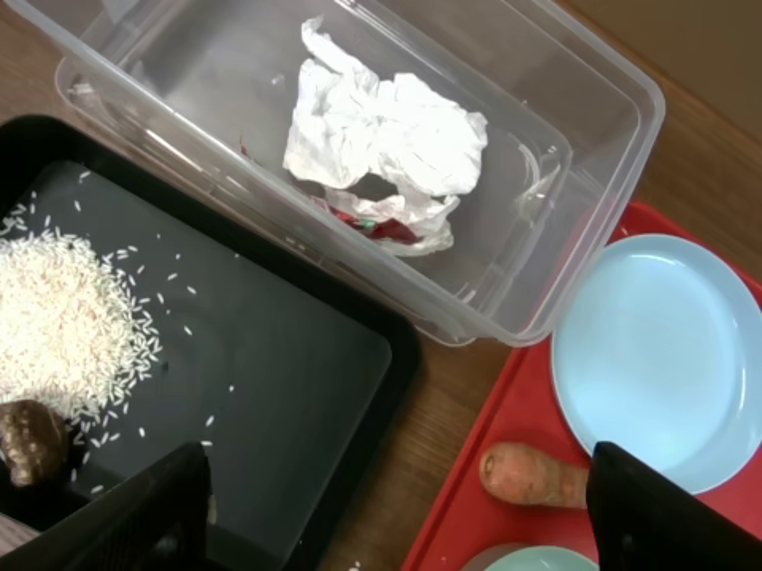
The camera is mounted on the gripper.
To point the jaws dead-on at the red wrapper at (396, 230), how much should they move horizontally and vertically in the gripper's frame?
Left by 0.4 centimetres, down by 2.0 centimetres.
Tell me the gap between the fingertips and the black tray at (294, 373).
24.2 centimetres.
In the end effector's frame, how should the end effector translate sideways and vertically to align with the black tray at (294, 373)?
Left by 6.9 centimetres, down by 12.1 centimetres.
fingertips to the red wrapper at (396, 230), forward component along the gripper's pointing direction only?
18.5 centimetres.
